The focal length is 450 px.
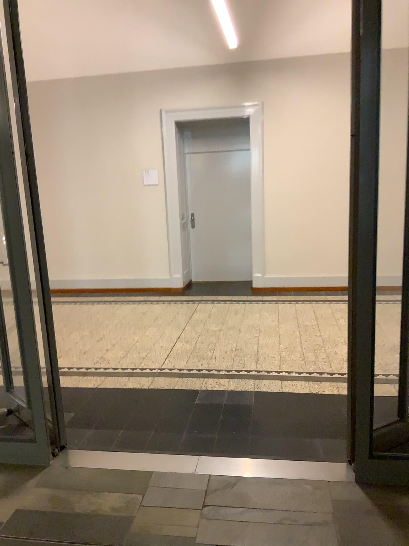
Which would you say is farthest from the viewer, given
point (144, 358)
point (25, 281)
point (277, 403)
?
point (144, 358)

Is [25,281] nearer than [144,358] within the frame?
Yes

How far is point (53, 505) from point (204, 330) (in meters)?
2.58

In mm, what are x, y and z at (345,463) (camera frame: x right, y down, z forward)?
(746, 1031, 2396)

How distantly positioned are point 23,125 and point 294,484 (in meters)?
2.22

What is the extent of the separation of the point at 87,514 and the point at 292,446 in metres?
1.14

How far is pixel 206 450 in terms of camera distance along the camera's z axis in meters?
2.57

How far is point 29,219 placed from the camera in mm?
2334

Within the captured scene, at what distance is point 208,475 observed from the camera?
7.68 ft

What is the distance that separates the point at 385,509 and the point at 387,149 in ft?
6.85

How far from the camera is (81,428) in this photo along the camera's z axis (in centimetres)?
283

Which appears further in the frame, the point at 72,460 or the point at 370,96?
the point at 72,460

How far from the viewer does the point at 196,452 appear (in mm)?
2549

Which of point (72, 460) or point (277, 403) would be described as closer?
point (72, 460)

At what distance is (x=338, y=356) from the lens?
3.83m

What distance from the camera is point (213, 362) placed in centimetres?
385

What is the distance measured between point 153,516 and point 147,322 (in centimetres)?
296

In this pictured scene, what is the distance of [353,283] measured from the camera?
6.83 ft

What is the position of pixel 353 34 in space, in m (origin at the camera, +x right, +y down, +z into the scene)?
(0.66, -1.03, 2.00)

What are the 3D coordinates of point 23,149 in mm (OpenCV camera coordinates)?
(-895, -584, 2258)

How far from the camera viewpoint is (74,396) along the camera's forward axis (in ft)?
10.8

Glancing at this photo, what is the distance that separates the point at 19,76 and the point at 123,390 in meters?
2.20

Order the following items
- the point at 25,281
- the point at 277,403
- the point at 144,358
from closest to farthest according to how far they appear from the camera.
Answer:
the point at 25,281, the point at 277,403, the point at 144,358
